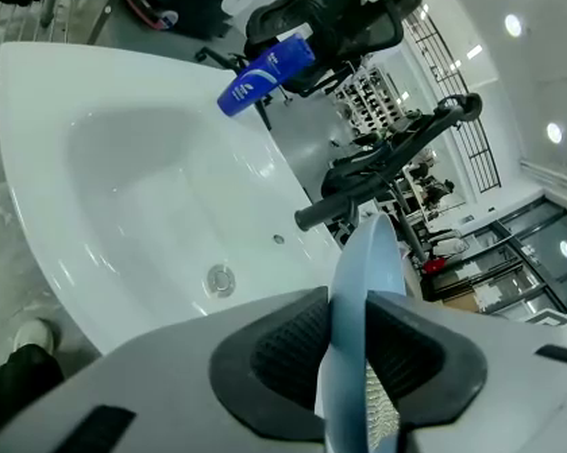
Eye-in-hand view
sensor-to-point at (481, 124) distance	317.0 cm.
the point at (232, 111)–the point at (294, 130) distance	170.9 cm.
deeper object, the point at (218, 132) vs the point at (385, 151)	The point at (385, 151).
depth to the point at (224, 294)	36.8 cm.
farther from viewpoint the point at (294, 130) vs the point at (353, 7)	The point at (294, 130).
